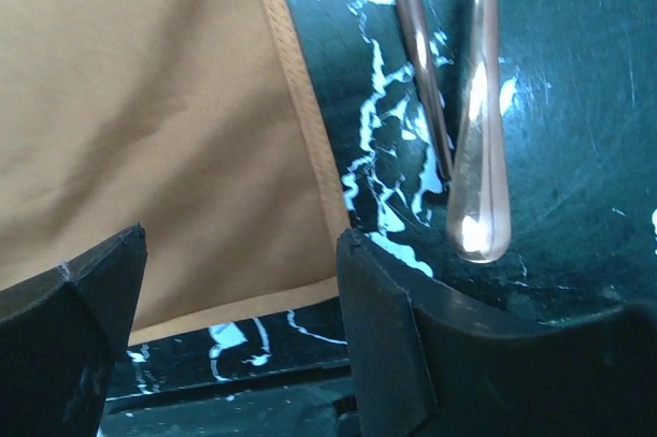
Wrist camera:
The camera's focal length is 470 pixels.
depth of the thin metal shaft near (416, 47)
A: 75 mm
B: 106 mm
C: 150 mm
C
Gripper needs to go left or right to reach the thin metal shaft near (416, 47)?
A: right
B: left
A
